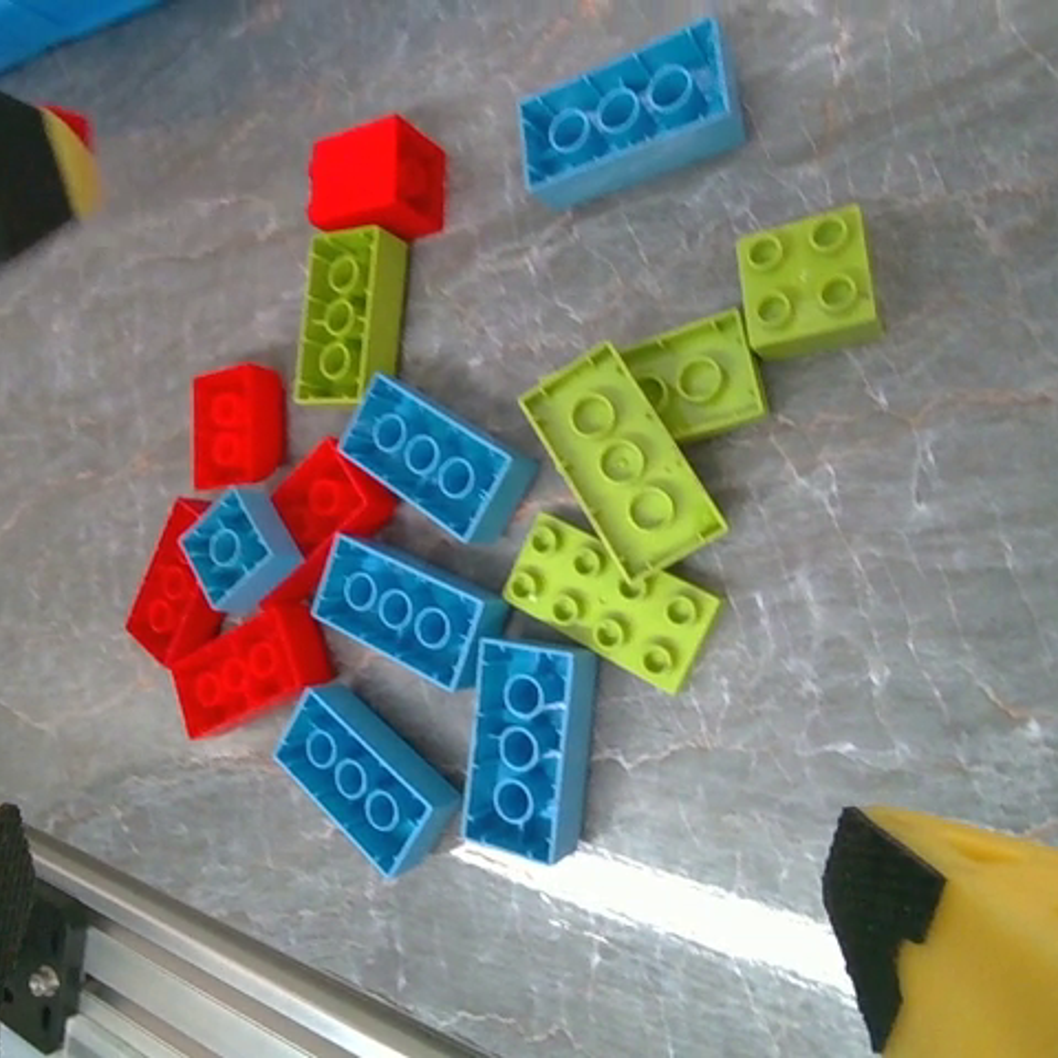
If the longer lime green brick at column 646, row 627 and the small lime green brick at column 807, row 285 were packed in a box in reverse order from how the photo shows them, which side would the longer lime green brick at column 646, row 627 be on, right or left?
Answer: right
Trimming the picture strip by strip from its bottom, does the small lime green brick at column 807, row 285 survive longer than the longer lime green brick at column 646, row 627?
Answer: yes
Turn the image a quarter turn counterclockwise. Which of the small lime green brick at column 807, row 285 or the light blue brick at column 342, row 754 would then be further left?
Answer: the small lime green brick
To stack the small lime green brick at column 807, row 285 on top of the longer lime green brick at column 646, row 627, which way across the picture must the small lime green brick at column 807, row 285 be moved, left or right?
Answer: left
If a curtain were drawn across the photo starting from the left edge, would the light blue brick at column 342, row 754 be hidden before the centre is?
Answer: yes
